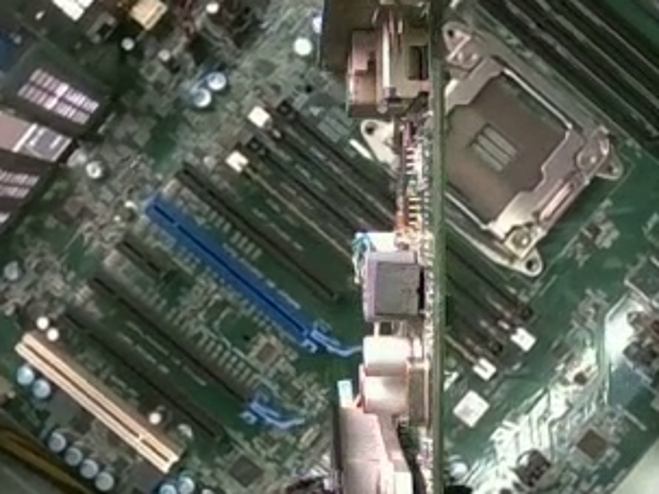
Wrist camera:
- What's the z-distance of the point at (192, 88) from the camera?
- ~38.1 cm
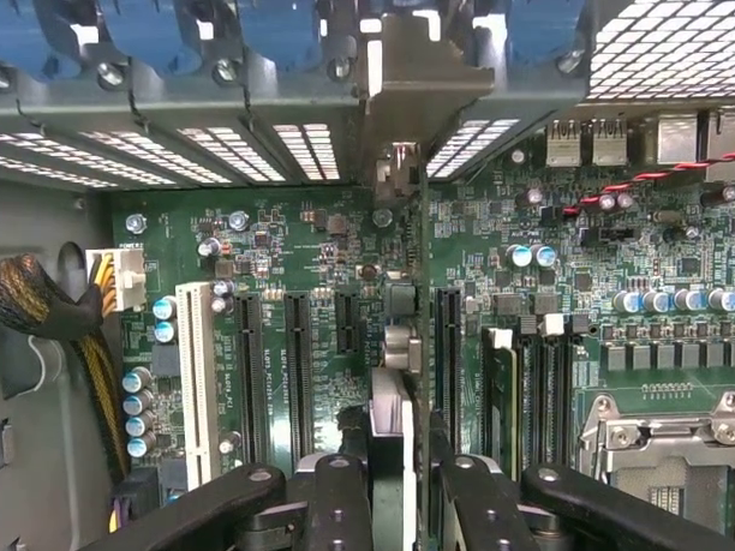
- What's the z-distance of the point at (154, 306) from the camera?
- ~18.5 cm
